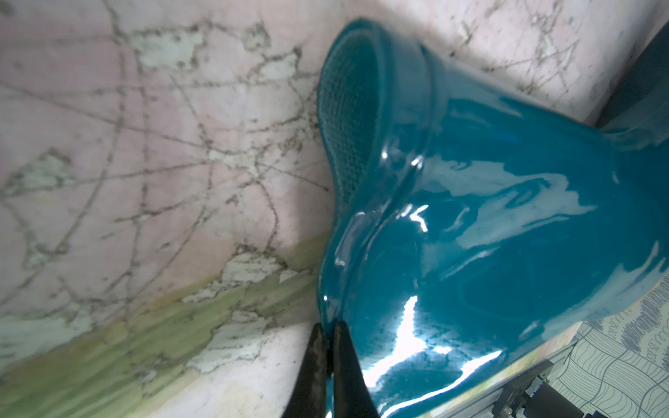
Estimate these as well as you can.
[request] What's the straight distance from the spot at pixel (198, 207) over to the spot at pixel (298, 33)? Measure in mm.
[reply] ~54 millimeters
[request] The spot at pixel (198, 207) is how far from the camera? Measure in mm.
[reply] The camera is 68 millimeters from the spot at pixel (198, 207).
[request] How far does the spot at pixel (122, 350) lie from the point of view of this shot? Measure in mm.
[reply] 72 millimeters, roughly.
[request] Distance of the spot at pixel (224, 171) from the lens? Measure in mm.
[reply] The spot at pixel (224, 171) sits about 69 millimeters away.
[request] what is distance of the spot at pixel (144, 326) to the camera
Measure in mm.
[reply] Around 73 millimeters.
